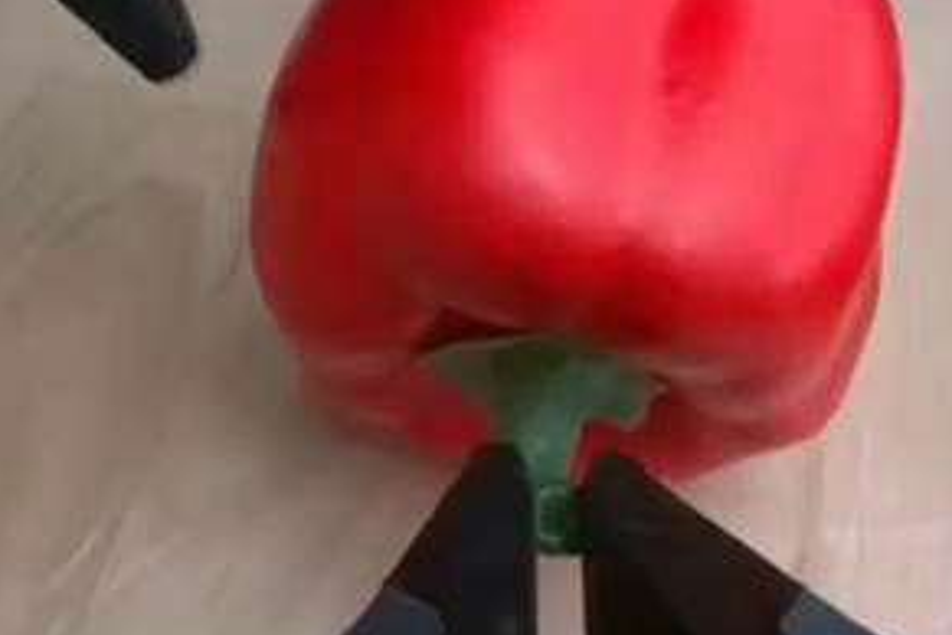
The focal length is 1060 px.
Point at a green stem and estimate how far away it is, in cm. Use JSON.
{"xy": [551, 384], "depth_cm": 11.3}
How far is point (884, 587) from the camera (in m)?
0.153
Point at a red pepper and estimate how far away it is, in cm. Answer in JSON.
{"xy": [580, 145], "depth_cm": 10.0}
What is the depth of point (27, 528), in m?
0.140
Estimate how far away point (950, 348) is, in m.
0.180
